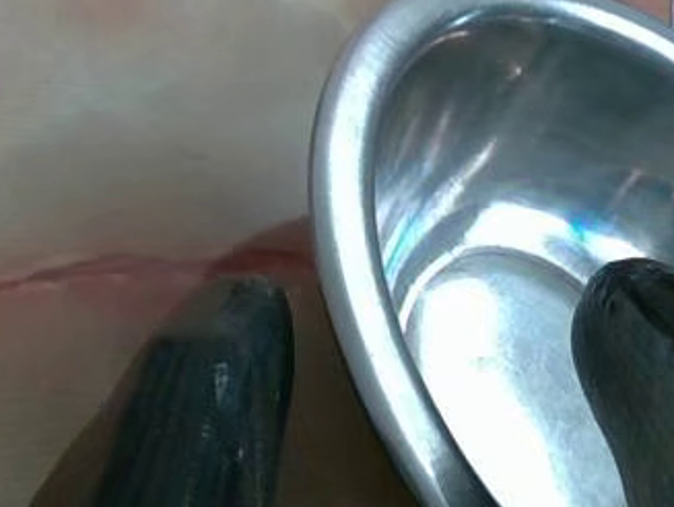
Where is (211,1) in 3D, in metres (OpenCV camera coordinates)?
(-0.025, -0.050, 0.168)

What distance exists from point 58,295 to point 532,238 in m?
0.091

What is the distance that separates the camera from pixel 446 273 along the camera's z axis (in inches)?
6.23

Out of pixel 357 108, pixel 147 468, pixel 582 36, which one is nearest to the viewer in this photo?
pixel 147 468

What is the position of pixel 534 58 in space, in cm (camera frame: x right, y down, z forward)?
(3.4, -3.3, 14.3)

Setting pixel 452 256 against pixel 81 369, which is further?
pixel 452 256

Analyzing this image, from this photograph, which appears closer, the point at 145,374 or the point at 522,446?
the point at 145,374

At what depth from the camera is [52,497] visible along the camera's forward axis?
0.069 meters

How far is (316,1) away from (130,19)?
43 millimetres

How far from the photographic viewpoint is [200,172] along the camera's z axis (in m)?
0.144

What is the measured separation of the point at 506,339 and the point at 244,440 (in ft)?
0.314

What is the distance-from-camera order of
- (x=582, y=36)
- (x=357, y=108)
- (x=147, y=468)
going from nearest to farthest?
(x=147, y=468) → (x=357, y=108) → (x=582, y=36)

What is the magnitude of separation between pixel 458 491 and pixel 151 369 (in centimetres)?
3.2

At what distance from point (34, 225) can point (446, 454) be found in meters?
0.074

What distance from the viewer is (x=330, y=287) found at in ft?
0.316

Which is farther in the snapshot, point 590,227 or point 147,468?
point 590,227

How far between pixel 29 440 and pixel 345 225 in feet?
0.164

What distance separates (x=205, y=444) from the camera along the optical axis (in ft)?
0.214

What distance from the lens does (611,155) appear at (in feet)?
0.526

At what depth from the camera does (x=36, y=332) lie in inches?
4.66

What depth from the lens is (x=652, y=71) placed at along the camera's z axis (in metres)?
0.150

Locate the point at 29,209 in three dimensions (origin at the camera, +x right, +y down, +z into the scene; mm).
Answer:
(-46, -7, 128)

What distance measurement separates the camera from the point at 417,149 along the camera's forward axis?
14.3 centimetres
